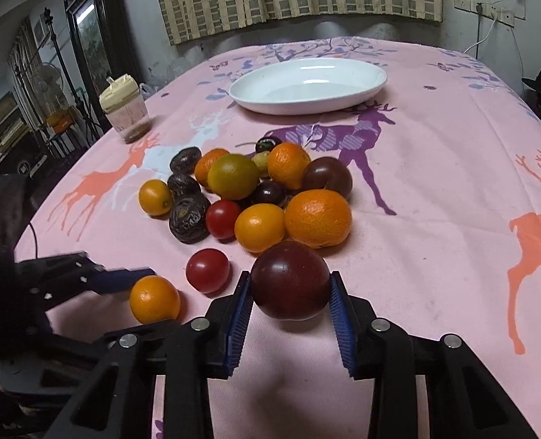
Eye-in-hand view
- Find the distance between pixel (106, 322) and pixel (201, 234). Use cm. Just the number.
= 11.9
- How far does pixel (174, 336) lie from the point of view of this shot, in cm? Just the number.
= 7.1
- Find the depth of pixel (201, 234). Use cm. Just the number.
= 20.1
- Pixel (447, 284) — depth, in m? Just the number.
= 0.128
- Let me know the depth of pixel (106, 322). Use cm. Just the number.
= 16.4
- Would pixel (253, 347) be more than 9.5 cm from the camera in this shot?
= yes
